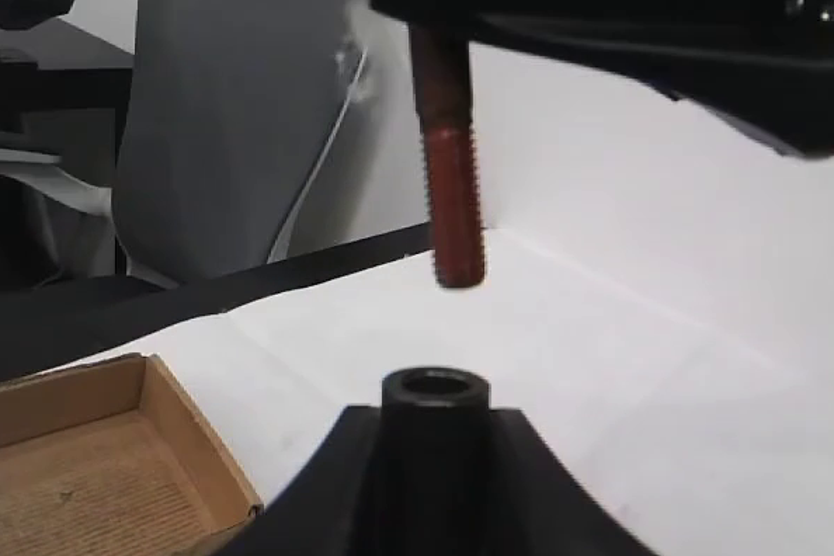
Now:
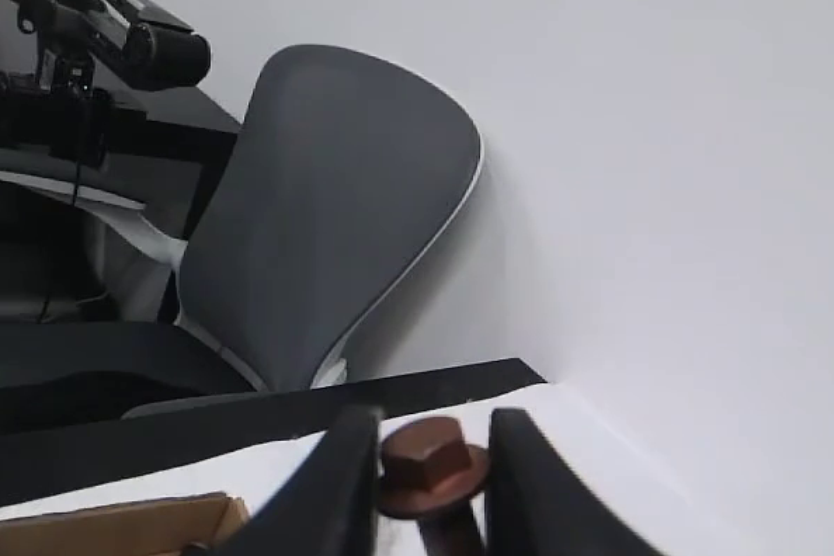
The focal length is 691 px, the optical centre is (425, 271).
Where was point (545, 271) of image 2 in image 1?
hidden
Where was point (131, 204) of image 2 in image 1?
[44, 158]
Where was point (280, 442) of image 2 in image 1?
[207, 317]
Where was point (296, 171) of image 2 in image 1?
[198, 82]
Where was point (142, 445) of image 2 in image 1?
[60, 342]
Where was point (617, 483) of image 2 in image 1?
[562, 298]
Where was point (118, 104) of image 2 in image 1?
[4, 59]
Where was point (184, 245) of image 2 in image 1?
[110, 190]
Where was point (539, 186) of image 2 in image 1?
hidden
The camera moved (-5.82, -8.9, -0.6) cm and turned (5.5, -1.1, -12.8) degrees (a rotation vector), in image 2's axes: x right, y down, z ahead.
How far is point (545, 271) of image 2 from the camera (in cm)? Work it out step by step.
Same point in image 1: hidden, so can't triangulate
Depth ≈ 87.6 cm
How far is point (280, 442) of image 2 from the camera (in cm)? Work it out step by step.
Same point in image 1: (207, 317)
Lens distortion: small
Corrected for the turn = (207, 317) rotated by (-5.5, 1.1, 12.8) degrees = (208, 335)
Shift in y = 335 − 442 = -107 px
Pixels from centre = 335 − 271 = 64 px
Depth = (focal length × move down − pixels from centre × move ahead) / shift = (691 × (-8.9) − 64 × (-0.6)) / (-107) = (-6149.9 − (-38.4)) / (-107) = -6111.5 / (-107) = 57.1 cm
